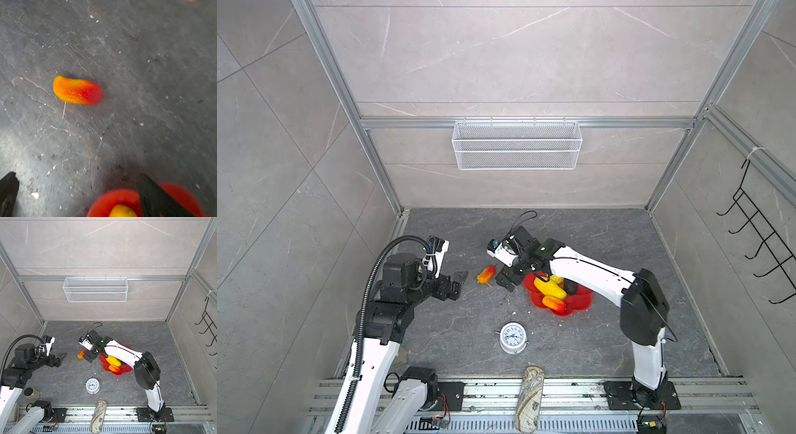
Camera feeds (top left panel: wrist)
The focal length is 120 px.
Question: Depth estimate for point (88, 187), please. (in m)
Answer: Roughly 0.205 m.

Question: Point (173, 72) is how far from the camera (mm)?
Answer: Roughly 271 mm.

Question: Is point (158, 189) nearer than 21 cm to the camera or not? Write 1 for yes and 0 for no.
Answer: 1

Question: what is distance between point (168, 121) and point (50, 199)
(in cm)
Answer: Roughly 24.5 cm.

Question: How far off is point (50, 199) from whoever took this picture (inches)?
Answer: Roughly 7.3 in.

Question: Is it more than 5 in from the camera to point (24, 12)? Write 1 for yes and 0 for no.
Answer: 1

